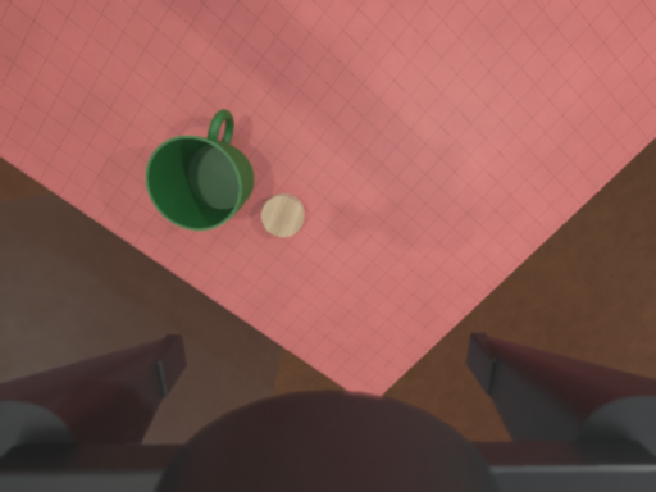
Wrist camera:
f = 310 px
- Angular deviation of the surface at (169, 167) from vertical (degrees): 3
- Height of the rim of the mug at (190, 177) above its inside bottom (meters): 0.08
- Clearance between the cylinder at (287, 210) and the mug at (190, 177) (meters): 0.02
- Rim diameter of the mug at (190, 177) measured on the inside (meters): 0.09
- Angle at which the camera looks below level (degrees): 73
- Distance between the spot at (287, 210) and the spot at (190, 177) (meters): 0.13
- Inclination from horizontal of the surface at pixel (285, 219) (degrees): 0
